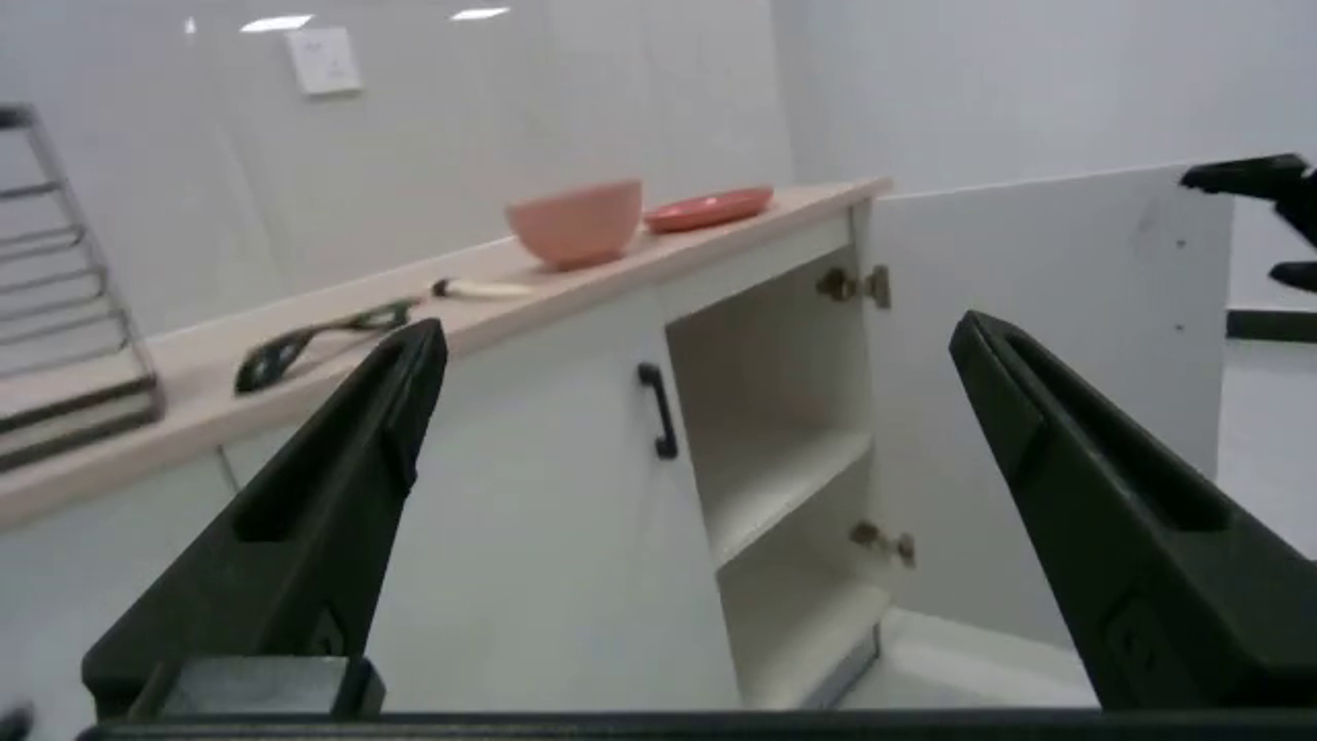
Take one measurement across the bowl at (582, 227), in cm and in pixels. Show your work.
Actual span ≈ 12.6 cm
Endpoints: (520, 242), (639, 214)
Apparent span = sqrt((639 - 520)^2 + (242 - 214)^2) = 122 px
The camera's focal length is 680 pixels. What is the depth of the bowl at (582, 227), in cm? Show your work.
Distance = focal length * actual span / apparent span = 680 * 12.6 / 122 = 70.2 cm
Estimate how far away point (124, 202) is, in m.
0.87
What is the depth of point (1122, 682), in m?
0.08
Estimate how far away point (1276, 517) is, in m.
1.18
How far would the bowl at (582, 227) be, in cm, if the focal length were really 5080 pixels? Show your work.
Distance = focal length * actual span / apparent span = 5080 * 12.6 / 122 = 524.7 cm
